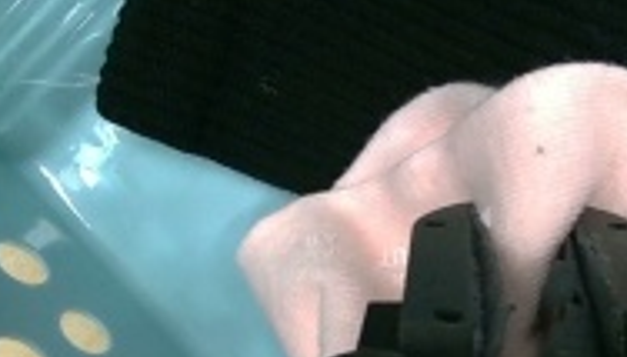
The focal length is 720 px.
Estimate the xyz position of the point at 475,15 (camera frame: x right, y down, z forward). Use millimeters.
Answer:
(25, -26, 112)

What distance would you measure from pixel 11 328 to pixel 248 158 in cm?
4.5

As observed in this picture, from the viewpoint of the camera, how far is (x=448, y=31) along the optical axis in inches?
4.53

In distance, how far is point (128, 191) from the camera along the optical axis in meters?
0.143

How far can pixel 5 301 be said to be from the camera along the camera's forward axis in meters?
0.117

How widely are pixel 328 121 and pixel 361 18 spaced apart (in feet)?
0.060

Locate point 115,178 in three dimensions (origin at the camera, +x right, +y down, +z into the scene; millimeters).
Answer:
(-36, 0, 144)

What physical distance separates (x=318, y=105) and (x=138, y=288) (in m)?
0.049

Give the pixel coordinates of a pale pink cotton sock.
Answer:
(621,165)

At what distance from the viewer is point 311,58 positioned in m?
0.125

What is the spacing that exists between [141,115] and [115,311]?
0.034 m

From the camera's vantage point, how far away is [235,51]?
12.8 centimetres

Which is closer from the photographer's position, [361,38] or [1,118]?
[361,38]

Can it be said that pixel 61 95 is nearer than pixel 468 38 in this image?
No

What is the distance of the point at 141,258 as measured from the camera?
0.143 metres

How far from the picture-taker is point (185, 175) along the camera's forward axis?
14.0cm

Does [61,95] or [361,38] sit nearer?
[361,38]

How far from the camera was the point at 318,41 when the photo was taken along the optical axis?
12.4 cm
